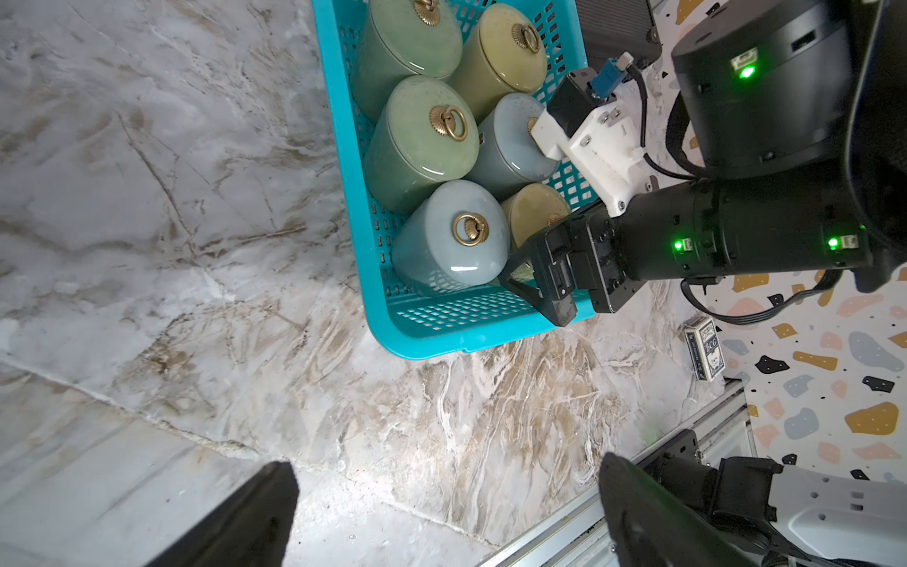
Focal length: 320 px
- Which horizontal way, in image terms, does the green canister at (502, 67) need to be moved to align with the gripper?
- Left
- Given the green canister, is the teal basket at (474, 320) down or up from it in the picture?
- Down
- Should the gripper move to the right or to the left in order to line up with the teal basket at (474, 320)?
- Right
